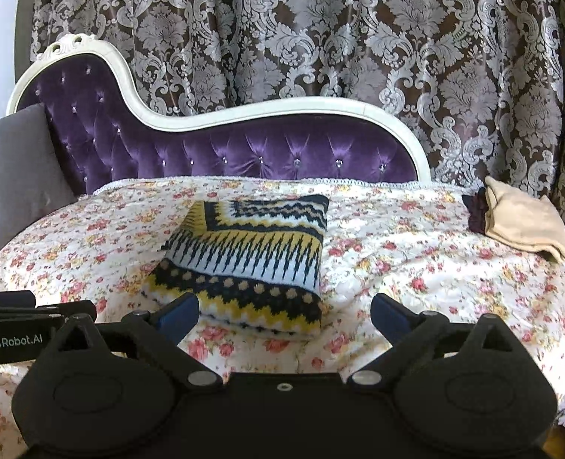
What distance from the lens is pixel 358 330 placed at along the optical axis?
26.4 centimetres

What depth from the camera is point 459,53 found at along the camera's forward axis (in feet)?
1.340

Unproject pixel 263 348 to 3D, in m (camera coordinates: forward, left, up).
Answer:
(0.256, 0.019, -0.116)

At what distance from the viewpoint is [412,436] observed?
1.44 inches

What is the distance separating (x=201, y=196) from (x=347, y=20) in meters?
0.527

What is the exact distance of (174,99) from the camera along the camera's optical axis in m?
0.664

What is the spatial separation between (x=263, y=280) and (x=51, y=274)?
1.246 ft

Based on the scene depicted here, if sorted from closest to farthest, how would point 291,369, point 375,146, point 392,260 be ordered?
1. point 291,369
2. point 392,260
3. point 375,146

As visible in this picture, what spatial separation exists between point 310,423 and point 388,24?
2.140 ft

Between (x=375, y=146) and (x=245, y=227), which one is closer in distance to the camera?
(x=245, y=227)

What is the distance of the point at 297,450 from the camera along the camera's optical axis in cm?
3.7

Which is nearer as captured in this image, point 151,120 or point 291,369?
point 291,369

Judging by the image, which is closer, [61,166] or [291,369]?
[291,369]

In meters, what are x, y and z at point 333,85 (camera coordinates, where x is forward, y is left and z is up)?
(0.591, -0.120, 0.343)

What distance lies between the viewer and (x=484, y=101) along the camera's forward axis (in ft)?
1.436

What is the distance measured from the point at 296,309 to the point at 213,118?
56.0cm

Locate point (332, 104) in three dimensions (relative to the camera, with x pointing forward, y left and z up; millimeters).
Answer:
(572, -112, 281)

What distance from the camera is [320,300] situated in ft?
0.920

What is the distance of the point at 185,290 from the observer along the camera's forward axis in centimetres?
26.9

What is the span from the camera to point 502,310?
10.01 inches

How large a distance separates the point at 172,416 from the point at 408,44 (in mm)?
675

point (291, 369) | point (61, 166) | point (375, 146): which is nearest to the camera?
point (291, 369)

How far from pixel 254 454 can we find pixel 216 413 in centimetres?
1.3
